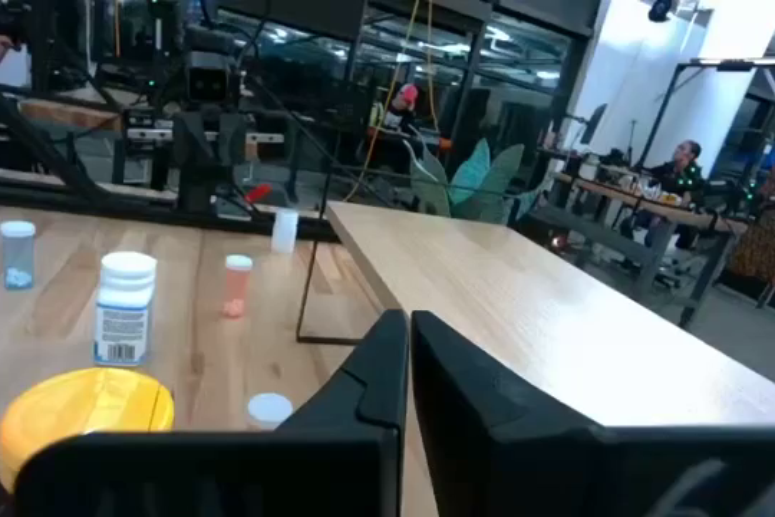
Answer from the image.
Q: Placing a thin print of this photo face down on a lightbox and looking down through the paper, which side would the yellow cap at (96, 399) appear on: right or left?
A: Right
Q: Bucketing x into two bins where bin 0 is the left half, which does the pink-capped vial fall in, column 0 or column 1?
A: Column 0
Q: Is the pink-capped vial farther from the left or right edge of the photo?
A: Right
